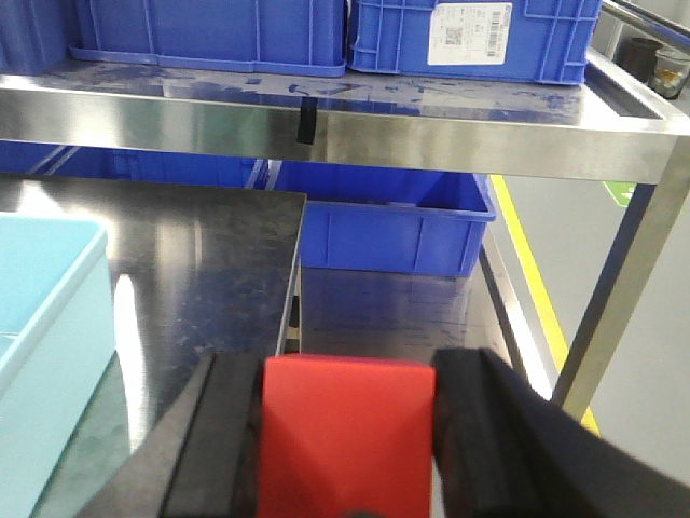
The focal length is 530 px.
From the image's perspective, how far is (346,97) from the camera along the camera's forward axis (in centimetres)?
61.3

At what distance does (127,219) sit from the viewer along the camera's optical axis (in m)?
0.529

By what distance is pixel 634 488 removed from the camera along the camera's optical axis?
0.213ft

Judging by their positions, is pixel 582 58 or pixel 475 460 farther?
pixel 582 58

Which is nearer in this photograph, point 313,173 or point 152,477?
point 152,477

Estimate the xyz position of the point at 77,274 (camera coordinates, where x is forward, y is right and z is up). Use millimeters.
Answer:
(301, -150, -19)

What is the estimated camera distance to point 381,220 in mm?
1068

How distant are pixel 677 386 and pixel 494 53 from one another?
117.4 centimetres

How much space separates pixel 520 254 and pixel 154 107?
159.1cm

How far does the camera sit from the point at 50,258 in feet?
1.166

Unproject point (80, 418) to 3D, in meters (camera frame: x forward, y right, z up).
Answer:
(0.335, -0.165, -0.111)

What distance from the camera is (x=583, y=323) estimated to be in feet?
2.258

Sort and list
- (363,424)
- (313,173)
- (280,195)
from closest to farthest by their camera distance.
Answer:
(363,424) → (280,195) → (313,173)

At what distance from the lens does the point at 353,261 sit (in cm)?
113.6

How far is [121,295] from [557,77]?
1.927ft

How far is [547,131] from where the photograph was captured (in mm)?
528

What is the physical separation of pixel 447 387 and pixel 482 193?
1070 mm

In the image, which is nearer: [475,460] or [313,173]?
[475,460]

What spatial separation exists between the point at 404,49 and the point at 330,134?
0.723ft

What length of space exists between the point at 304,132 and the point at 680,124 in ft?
1.279

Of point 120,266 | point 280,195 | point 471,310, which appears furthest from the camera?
point 471,310

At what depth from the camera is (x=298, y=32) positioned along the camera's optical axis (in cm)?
66.3

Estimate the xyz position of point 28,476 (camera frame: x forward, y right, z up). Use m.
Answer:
(0.274, -0.162, -0.121)
